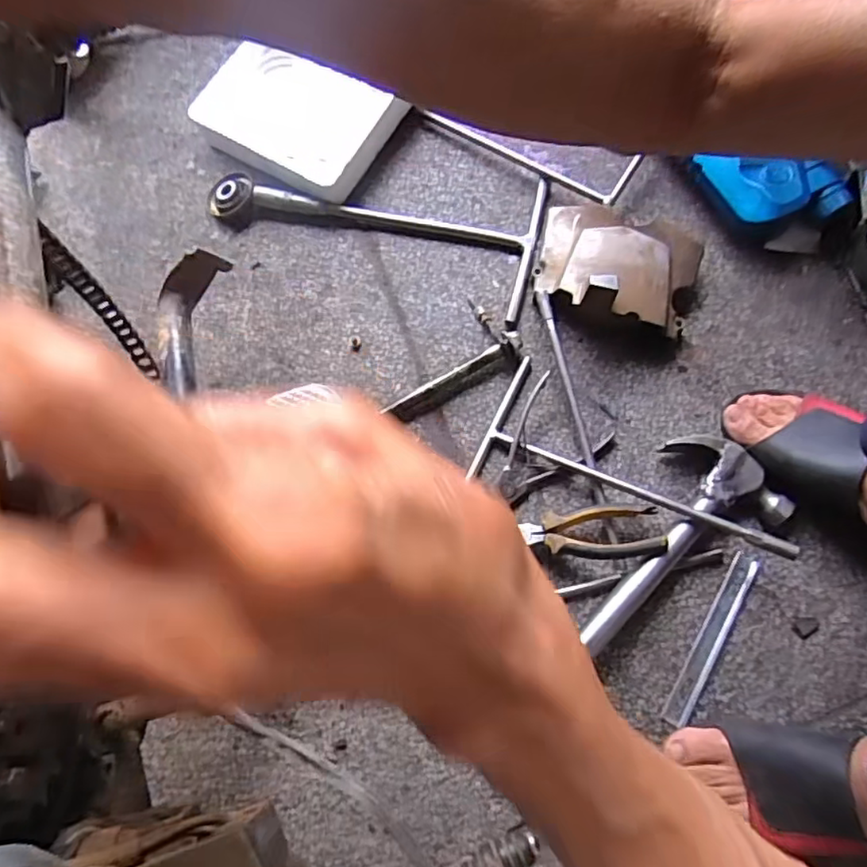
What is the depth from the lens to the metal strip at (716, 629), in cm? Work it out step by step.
Edge pixels: (751, 556), (671, 726)
Real size parallel to the image plane ≈ 17.1 cm
Size in pixels = √((751 - 671)² + (726 - 556)²) = 188 px
Focal length ≈ 620 px
Depth = focal length · real size / size in pixels = 620 · 17.1 / 188 = 56.4 cm
